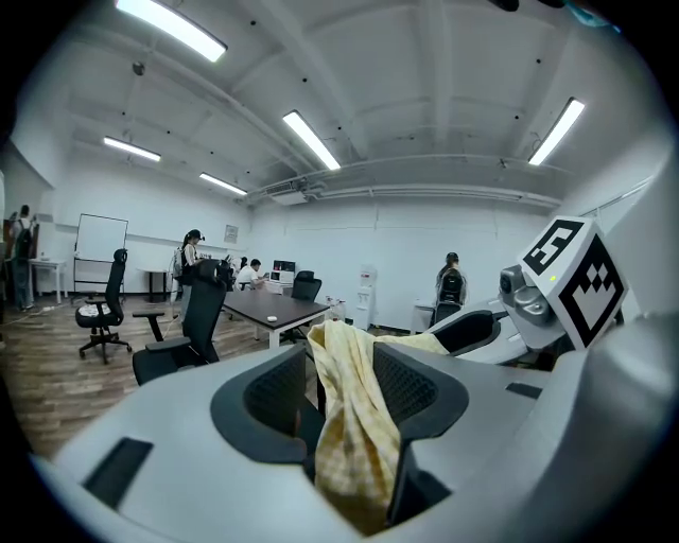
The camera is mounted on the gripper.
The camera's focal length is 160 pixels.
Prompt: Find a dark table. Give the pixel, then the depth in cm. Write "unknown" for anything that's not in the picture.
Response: (270, 309), 142 cm

